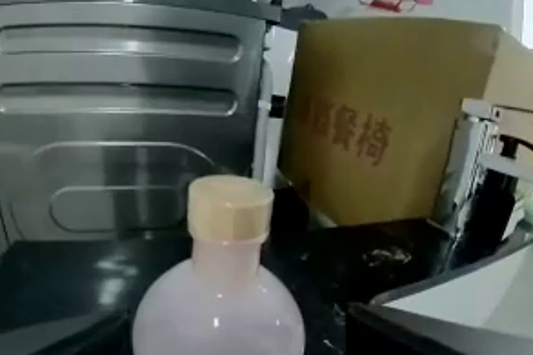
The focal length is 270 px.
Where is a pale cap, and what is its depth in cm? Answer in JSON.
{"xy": [230, 208], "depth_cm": 9.6}
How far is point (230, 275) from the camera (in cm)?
9.7
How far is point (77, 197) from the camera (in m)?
0.437
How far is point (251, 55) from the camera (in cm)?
45.5
